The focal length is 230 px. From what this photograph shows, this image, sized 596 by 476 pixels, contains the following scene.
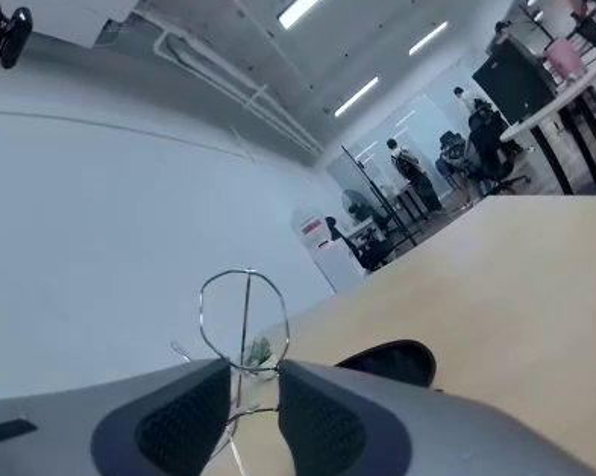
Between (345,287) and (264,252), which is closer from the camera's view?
(264,252)

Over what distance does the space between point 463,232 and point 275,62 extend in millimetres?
3998

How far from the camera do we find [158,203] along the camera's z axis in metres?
0.997

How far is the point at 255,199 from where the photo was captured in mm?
1981

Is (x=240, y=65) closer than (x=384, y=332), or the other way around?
(x=384, y=332)

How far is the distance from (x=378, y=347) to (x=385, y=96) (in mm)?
5877

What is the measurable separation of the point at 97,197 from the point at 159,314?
1.846 ft

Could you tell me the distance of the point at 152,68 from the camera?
1.898m

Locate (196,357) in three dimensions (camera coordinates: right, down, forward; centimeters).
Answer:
(-35.1, 43.2, 70.2)

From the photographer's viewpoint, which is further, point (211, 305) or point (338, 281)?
point (338, 281)

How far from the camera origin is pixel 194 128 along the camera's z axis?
1.875 meters

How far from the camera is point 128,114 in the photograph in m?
1.188

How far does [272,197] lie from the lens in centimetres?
233.9

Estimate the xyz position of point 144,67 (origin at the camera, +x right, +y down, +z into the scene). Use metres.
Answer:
(-1.576, -1.917, 1.798)

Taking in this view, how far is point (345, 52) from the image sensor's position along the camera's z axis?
399.8 centimetres

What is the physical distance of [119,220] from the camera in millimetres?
753

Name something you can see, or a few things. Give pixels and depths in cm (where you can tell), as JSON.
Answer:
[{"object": "case", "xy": [388, 360], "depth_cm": 27.3}, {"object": "glasses", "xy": [243, 311]}]

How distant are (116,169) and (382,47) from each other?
5.963 meters
